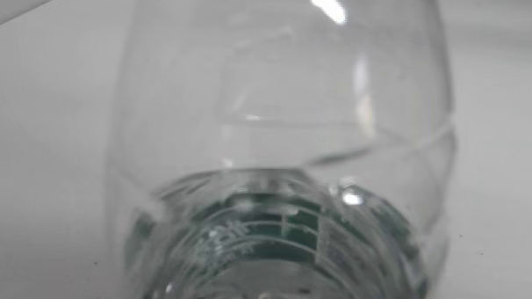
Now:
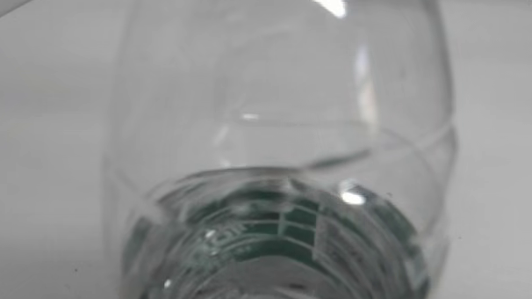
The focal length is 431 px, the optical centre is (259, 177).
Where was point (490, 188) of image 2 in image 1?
[505, 207]
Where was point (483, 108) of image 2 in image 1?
[502, 126]
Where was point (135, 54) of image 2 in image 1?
[156, 54]
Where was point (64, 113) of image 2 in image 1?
[83, 108]
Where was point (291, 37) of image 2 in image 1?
[311, 45]
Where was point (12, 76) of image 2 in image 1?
[35, 70]
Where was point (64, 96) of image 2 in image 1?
[84, 92]
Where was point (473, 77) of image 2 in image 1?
[494, 94]
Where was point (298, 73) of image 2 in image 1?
[316, 81]
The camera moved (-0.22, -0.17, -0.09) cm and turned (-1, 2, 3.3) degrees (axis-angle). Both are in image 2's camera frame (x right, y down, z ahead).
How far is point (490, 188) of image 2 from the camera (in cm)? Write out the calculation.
Same point in image 1: (505, 207)
Lens distortion: small
Corrected for the turn = (505, 207) rotated by (1, -2, -3.3) degrees = (486, 185)
Shift in x = 486 - 490 = -4 px, too small to triangulate
Depth ≈ 23.8 cm
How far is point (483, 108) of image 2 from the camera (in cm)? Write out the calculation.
Same point in image 1: (502, 126)
Lens distortion: small
Corrected for the turn = (502, 126) rotated by (1, -2, -3.3) degrees = (480, 106)
Shift in x = 480 - 483 = -3 px, too small to triangulate
Depth ≈ 30.2 cm
